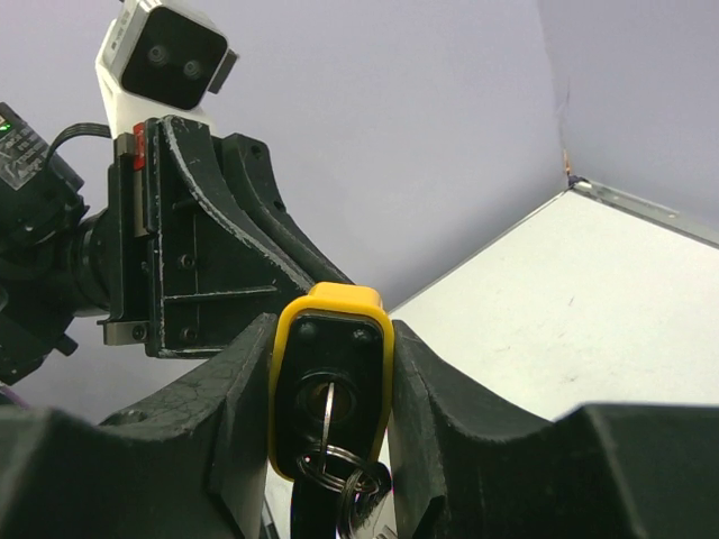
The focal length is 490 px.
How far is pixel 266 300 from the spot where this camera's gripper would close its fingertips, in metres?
0.035

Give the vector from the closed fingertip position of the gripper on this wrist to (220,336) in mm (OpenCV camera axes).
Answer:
(-44, 7, 34)

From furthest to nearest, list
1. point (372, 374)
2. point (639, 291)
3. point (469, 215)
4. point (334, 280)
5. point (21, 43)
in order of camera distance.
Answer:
point (469, 215)
point (639, 291)
point (21, 43)
point (334, 280)
point (372, 374)

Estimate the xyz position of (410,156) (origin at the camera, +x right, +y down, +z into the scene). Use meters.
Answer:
(0.080, -0.177, 0.770)

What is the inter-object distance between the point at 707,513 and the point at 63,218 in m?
0.265

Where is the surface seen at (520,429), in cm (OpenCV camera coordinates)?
(2.3, 2.3, 7.0)

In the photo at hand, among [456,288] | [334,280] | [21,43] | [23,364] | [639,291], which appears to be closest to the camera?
[334,280]

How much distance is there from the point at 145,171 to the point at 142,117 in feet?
0.121

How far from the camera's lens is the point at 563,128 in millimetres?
876

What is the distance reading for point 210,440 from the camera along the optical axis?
6.9cm

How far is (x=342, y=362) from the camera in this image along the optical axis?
0.396 ft

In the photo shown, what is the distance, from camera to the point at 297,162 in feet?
2.264

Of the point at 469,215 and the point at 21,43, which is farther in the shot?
the point at 469,215

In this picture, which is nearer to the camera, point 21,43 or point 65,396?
point 21,43

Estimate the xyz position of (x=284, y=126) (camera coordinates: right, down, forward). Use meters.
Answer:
(-0.102, -0.195, 0.660)

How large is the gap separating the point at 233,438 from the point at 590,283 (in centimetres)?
72.6

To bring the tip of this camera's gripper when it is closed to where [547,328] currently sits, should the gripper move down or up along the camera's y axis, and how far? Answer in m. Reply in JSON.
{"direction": "down", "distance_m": 0.064}

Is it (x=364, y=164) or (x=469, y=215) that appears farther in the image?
(x=469, y=215)

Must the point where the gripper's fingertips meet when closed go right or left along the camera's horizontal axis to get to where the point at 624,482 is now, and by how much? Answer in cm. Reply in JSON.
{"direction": "right", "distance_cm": 2.6}

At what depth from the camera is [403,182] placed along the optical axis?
0.785 meters

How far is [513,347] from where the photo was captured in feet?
2.248

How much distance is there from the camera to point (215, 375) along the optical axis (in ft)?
0.314

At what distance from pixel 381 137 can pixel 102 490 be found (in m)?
0.725

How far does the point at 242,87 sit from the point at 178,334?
507mm

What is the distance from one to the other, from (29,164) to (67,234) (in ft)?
0.119

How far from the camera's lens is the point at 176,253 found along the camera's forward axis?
187 mm

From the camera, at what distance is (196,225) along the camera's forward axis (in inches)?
7.49
